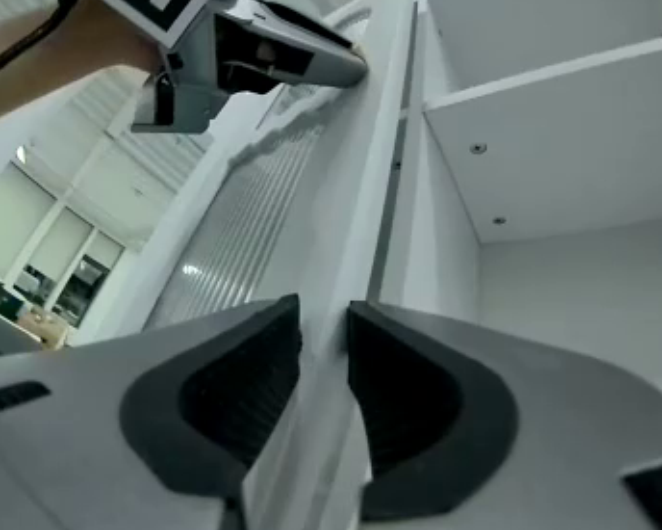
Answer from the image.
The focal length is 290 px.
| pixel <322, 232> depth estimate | 0.146 meters |
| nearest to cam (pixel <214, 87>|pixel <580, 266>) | Pixel <214, 87> |
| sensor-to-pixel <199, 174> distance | 1.355 meters |
